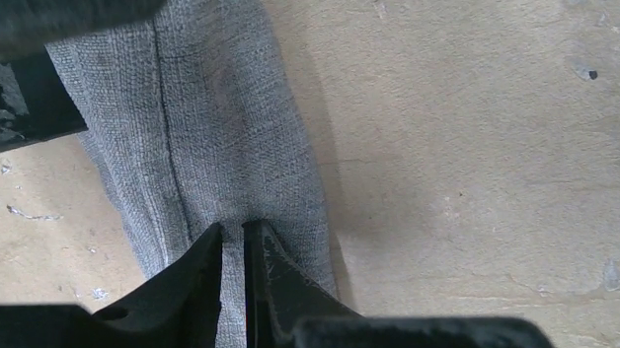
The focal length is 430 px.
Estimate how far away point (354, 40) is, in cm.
13.2
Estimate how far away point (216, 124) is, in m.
0.134
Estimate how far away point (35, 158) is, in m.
0.182
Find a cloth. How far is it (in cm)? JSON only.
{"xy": [195, 138], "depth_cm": 13.4}
